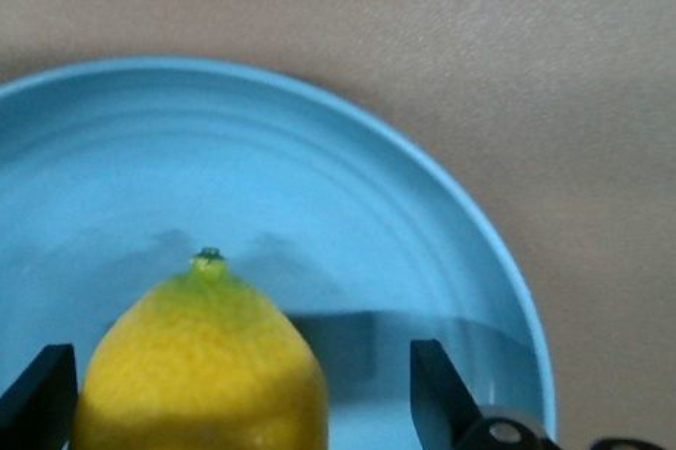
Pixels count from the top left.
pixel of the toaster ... Not in the image.
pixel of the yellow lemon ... (197, 389)
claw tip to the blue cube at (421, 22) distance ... Not found.
